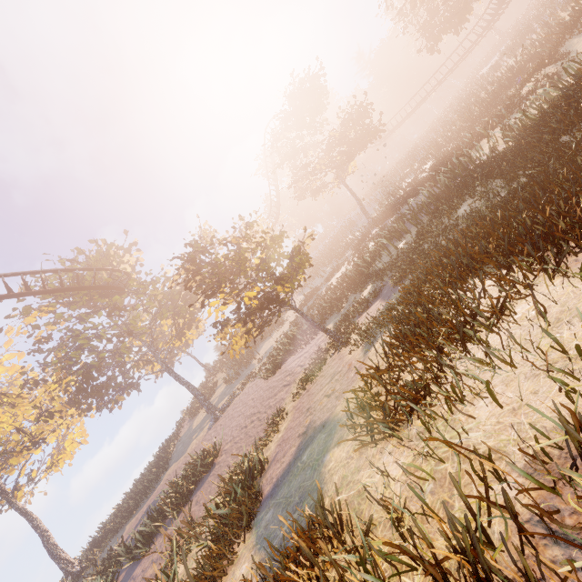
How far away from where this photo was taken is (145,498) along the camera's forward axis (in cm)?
2372

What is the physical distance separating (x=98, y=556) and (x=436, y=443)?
31450mm

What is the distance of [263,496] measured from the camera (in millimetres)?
6902

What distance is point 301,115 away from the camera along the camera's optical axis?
27.8 metres

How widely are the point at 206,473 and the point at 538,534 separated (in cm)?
1507

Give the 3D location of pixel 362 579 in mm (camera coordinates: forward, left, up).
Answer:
(2439, -598, -2420)

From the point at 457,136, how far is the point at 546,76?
1283cm

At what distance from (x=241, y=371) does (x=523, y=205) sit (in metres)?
29.9

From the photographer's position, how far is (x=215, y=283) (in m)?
11.6

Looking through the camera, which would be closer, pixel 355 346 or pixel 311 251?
pixel 355 346

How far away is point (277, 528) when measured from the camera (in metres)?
4.78

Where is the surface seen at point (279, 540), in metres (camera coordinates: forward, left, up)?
(4.40, 0.17, -3.77)

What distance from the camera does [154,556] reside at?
1103 centimetres

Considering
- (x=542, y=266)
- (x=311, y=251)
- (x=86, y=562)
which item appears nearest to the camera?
(x=542, y=266)

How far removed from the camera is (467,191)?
11578 millimetres

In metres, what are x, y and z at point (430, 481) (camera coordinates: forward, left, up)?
(2.56, -1.23, -1.68)

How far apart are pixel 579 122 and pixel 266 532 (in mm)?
12032

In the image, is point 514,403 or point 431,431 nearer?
point 514,403

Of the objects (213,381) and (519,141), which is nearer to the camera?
(519,141)

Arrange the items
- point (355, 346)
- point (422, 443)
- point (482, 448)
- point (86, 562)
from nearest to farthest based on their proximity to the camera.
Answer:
point (482, 448) → point (422, 443) → point (355, 346) → point (86, 562)

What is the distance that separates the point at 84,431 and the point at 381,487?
119 ft

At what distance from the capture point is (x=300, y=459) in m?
6.29

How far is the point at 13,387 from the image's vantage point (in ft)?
79.4
